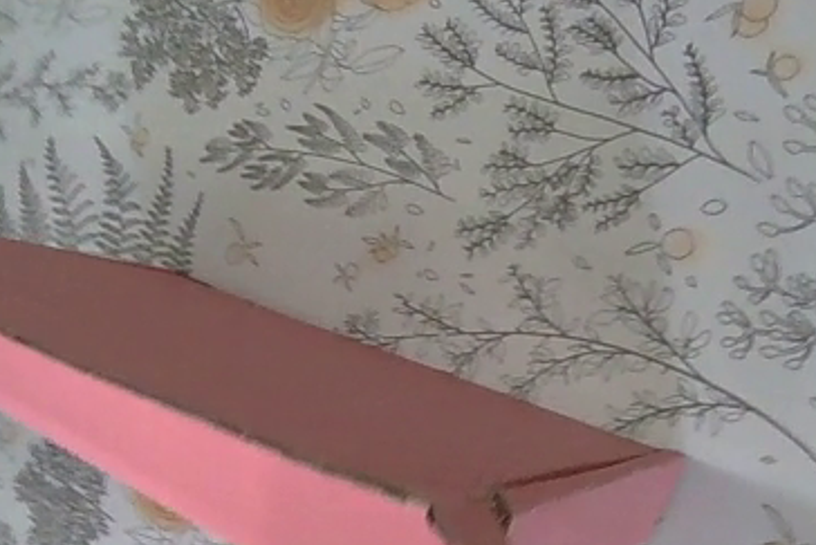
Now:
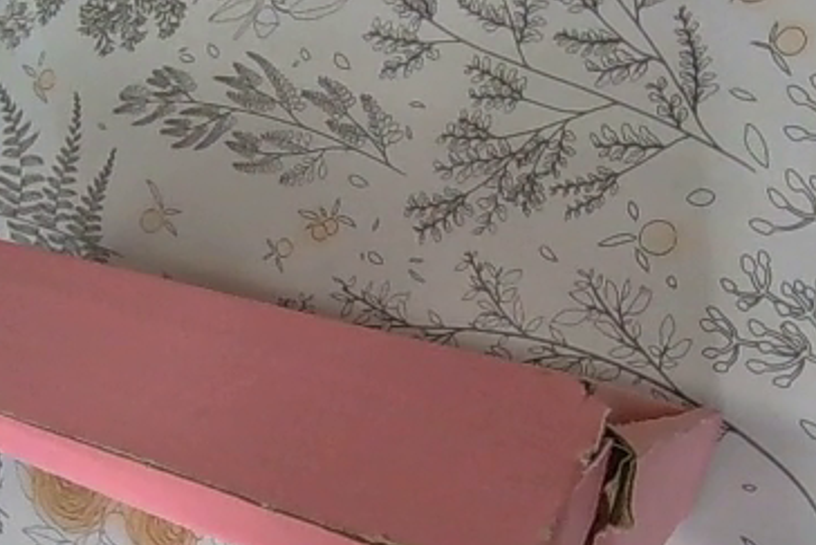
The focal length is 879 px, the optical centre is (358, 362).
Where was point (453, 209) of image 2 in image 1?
[498, 229]
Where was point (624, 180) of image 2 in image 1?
[645, 196]
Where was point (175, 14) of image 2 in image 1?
[252, 75]
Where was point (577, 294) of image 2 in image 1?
[608, 297]
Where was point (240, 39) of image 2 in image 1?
[309, 93]
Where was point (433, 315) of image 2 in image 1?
[483, 322]
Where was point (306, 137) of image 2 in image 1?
[367, 174]
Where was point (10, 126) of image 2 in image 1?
[110, 178]
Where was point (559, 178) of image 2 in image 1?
[589, 197]
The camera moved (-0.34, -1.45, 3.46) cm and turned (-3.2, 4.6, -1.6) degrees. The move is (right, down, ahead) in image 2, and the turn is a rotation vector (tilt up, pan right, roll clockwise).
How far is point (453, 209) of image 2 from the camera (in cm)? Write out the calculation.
Same point in image 1: (498, 229)
Lens distortion: small
With the camera's turn undone = (498, 229) rotated by (3.2, -4.6, 1.6) degrees = (432, 183)
Disparity in y = 183 - 209 = -26 px
Pixels from centre = 183 - 362 = -179 px
Depth = (focal length * move down - pixels from centre * move ahead) / disparity = (879 * (-1.45) - (-179) * 3.46) / (-26) = (-1274.55 - (-619.34)) / (-26) = -655.21 / (-26) = 25.2 cm
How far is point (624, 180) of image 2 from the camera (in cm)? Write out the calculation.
Same point in image 1: (645, 196)
Lens distortion: small
With the camera's turn undone = (645, 196) rotated by (3.2, -4.6, 1.6) degrees = (577, 156)
Disparity in x = 577 - 624 = -47 px
Pixels from centre = 577 - 358 = 219 px
Depth = (focal length * move right - pixels from centre * move ahead) / disparity = (879 * (-0.34) - 219 * 3.46) / (-47) = (-298.86 - 757.74) / (-47) = -1056.6 / (-47) = 22.5 cm
